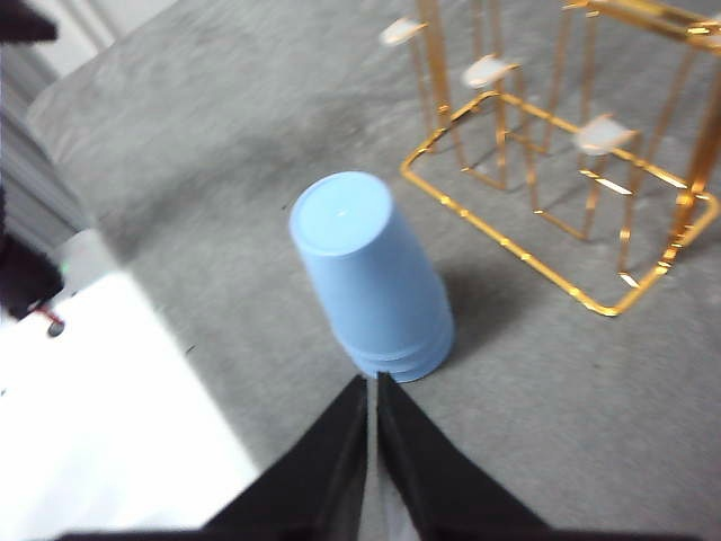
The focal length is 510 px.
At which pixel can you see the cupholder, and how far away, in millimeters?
[688, 204], 316 millimeters

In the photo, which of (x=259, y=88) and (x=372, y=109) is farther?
(x=259, y=88)

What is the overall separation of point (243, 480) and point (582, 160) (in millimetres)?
366

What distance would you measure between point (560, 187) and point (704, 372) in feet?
0.576

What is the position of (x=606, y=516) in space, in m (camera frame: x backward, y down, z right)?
(-0.290, 0.141, 0.135)

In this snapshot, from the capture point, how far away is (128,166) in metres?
0.592

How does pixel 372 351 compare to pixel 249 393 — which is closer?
pixel 372 351

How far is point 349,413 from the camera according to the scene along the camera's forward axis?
0.100 meters

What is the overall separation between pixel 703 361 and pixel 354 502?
308mm

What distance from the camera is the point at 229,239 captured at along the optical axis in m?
0.488

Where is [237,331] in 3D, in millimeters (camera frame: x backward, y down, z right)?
(-428, 53, -111)

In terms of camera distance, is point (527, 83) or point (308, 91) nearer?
point (527, 83)

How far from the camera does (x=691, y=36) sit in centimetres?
24.1

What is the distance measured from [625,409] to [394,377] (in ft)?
0.482

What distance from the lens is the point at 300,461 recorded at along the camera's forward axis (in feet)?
0.271

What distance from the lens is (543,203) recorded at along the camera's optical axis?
0.418 metres

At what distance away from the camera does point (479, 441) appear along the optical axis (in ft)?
1.085

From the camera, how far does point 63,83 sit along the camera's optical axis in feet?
2.447
